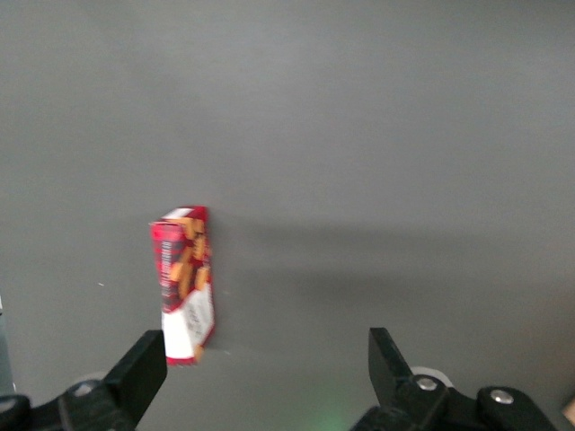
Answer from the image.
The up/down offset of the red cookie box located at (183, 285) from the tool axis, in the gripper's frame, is 9.0 cm down.
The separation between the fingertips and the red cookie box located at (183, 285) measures 35.0 cm.
